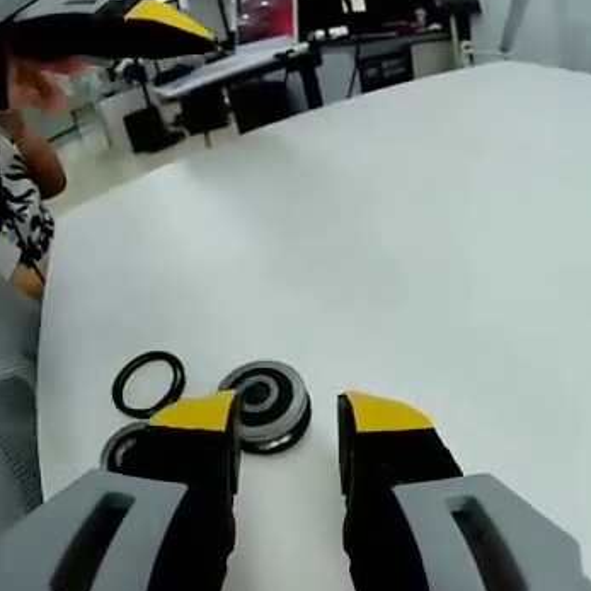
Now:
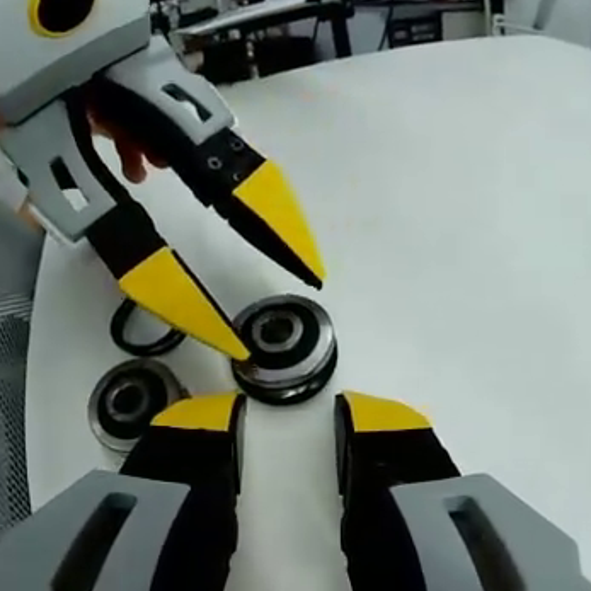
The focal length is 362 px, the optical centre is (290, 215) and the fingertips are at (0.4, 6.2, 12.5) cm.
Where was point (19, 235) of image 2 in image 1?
[18, 301]
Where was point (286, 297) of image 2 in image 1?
[265, 362]
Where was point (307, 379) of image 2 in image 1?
[284, 433]
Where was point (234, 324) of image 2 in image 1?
[221, 386]
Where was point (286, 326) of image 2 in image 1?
[265, 389]
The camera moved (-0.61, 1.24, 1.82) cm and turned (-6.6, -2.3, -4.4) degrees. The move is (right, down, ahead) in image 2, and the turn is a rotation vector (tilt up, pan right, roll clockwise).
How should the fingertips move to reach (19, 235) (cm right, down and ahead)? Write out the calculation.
Match in image 1: (18, 301)
Lens distortion: too large to triangulate
Estimated depth ~ 23.0 cm
Right of the camera ~ -21.7 cm
Down from the camera ~ 1.6 cm
Offset = (right, down, depth) - fingertips = (-21.7, 1.6, 23.0) - (0.4, 6.2, 12.5) = (-22.1, -4.6, 10.5) cm
Would closing now pinch that exact spot? no
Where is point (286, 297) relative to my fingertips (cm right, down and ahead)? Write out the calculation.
Match in image 1: (265, 362)
Lens distortion: too large to triangulate
Estimated depth ~ 14.4 cm
Right of the camera = (x - centre x) * depth / focal length = (286 - 290) * 14.4 / 362 = -0.2 cm
Down from the camera = (y - centre y) * depth / focal length = (297 - 215) * 14.4 / 362 = 3.3 cm
Offset = (right, down, depth) - fingertips = (-0.2, 3.3, 14.4) - (0.4, 6.2, 12.5) = (-0.6, -2.9, 1.9) cm
Would closing now pinch that exact spot? no
